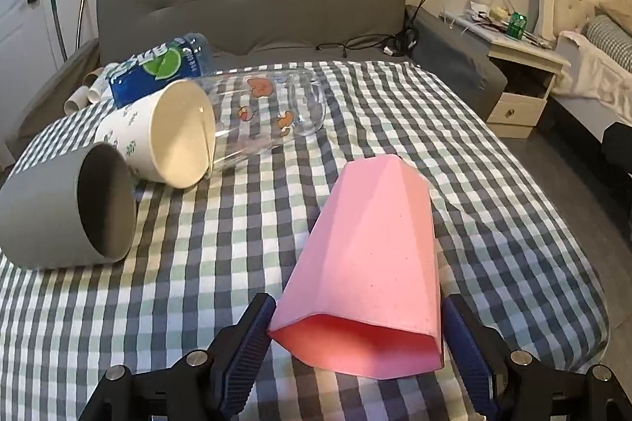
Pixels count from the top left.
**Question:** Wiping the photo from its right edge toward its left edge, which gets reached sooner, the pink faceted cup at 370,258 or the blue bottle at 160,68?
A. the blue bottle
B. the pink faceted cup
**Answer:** B

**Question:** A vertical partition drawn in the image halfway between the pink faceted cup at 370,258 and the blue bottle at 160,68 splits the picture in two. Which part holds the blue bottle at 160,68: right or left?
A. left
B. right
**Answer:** A

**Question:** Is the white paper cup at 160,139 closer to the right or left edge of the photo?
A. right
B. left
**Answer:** B

